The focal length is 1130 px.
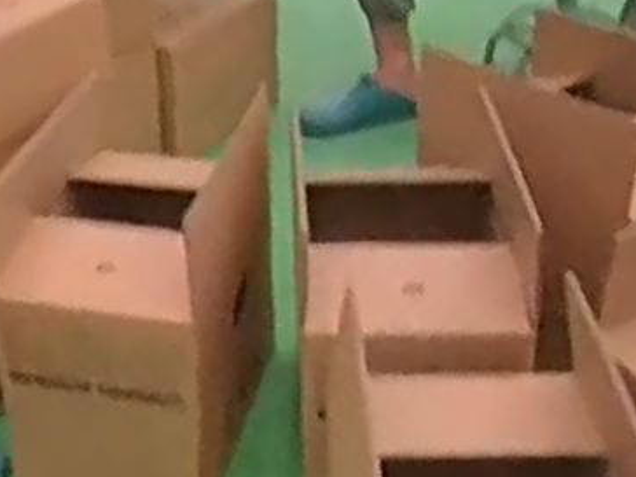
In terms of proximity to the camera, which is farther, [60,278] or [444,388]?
[60,278]

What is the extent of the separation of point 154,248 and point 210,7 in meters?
0.837

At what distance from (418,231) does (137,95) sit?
32.32 inches

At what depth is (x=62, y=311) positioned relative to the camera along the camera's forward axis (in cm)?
124.6

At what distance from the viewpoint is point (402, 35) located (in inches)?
83.88

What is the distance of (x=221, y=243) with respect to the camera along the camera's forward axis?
1.256m

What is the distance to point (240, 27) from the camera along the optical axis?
2036 mm

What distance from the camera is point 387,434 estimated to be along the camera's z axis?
1.119 m

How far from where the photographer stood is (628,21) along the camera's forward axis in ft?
6.966

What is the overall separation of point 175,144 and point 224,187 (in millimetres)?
845

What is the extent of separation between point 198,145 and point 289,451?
814 millimetres

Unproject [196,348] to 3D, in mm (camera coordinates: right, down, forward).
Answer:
(-135, 121, 1249)

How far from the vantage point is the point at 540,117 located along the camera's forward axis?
1297 millimetres

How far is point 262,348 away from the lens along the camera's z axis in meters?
1.425

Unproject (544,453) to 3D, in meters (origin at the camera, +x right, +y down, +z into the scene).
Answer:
(0.211, 0.201, 1.082)

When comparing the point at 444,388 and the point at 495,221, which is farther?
the point at 495,221

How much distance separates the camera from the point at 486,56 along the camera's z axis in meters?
2.356

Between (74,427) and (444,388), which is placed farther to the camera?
(74,427)

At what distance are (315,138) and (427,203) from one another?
1.092 meters

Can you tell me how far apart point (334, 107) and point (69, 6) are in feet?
3.482

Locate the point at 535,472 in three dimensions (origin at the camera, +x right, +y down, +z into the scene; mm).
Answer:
(197, 212, 1049)
